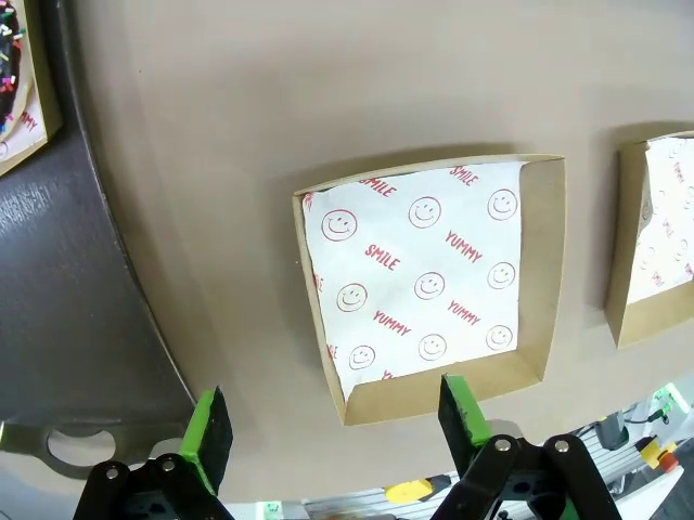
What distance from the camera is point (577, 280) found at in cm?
23.7

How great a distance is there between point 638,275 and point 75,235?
1.260 feet

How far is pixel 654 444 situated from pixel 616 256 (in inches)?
27.51

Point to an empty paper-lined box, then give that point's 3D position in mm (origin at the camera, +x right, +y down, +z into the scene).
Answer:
(428, 282), at (51, 8, 225)

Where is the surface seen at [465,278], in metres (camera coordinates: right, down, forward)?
(0.075, 0.007, 0.226)

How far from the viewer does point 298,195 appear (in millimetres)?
172

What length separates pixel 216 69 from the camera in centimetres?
17.0

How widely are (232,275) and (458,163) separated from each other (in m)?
0.134

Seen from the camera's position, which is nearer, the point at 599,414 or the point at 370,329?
the point at 370,329

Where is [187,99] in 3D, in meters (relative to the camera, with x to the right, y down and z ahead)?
(-0.077, -0.084, 0.174)

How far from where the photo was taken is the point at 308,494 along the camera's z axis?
0.305 m

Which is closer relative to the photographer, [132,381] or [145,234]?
[145,234]

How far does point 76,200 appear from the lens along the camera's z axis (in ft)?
0.596

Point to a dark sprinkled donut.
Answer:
[12,76]

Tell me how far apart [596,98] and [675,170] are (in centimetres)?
9.3

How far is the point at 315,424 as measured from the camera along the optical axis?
267 mm

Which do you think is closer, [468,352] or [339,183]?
[339,183]

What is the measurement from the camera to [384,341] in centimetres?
24.1

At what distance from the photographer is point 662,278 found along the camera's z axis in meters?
0.243
